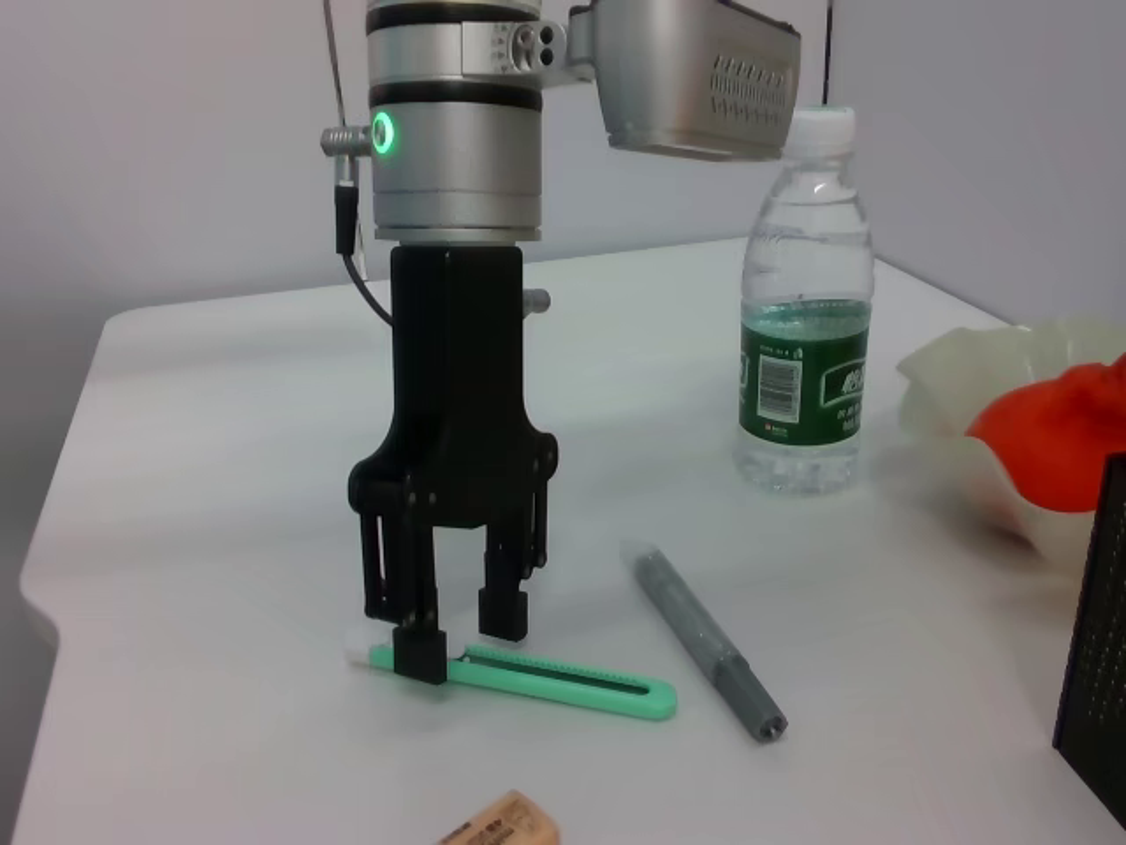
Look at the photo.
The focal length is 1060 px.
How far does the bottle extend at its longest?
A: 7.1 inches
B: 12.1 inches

A

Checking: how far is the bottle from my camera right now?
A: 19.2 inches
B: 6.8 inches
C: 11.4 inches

A

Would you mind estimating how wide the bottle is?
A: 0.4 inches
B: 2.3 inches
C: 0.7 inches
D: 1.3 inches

B

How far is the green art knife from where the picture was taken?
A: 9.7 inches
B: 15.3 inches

B

